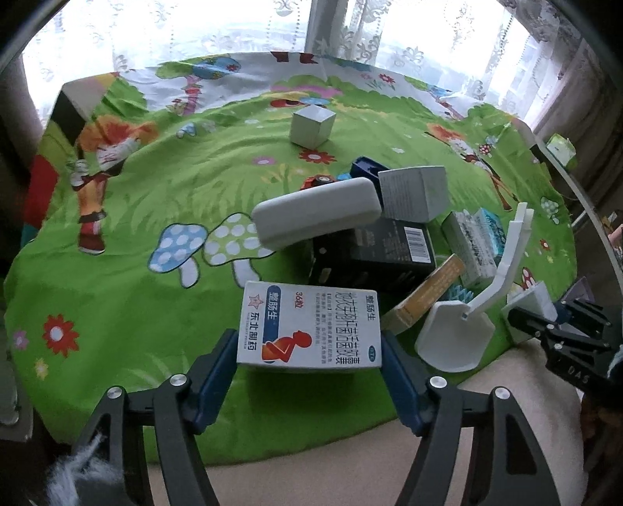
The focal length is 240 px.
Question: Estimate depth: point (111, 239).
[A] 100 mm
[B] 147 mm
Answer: B

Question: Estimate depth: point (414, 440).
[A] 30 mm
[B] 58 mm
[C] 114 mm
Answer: C

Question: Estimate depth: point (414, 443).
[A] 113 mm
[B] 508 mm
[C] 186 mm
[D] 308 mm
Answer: A

